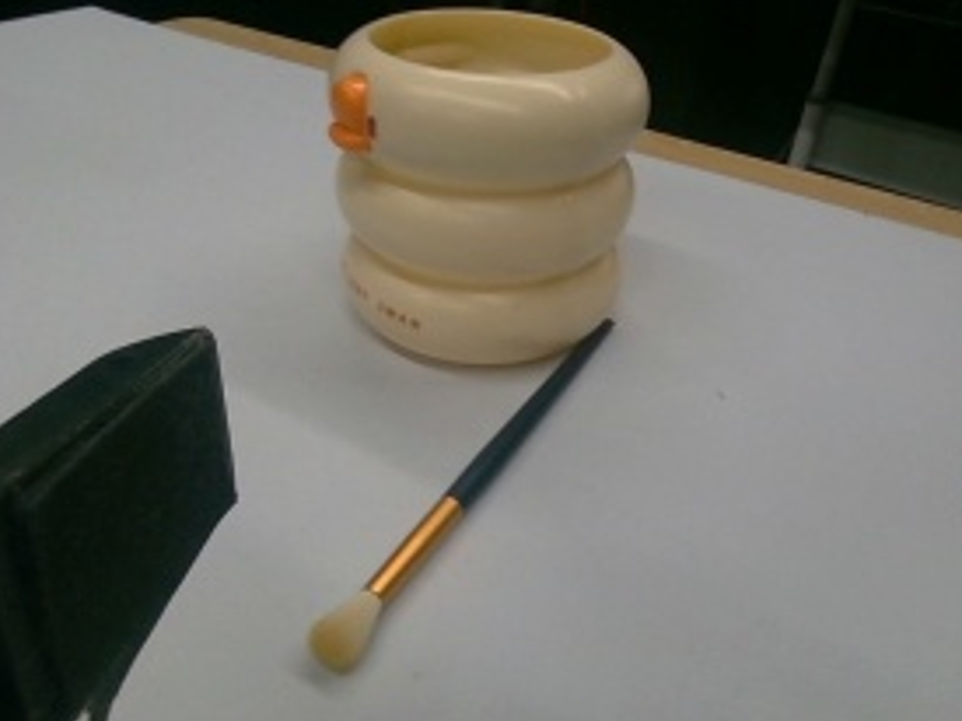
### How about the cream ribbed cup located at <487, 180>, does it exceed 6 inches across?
nope

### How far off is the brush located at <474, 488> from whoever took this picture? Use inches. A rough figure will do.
The brush located at <474, 488> lies at roughly 8 inches from the camera.

